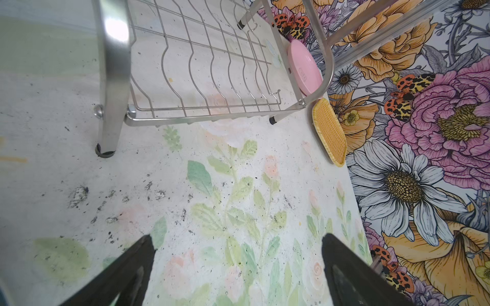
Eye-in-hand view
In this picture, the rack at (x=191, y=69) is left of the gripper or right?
Aligning the TCP with the rack at (x=191, y=69) requires a shift to the left.

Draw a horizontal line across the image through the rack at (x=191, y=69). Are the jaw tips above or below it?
In the image, the jaw tips are below the rack at (x=191, y=69).

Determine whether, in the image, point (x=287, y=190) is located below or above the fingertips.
Point (x=287, y=190) appears above the fingertips in the image.

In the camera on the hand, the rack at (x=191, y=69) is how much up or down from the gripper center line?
In the gripper frame, the vertical correction needed to align with the rack at (x=191, y=69) is 6.8 centimeters up.

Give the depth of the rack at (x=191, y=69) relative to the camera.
From the viewpoint of this photo, the rack at (x=191, y=69) is 27.8 centimeters away.

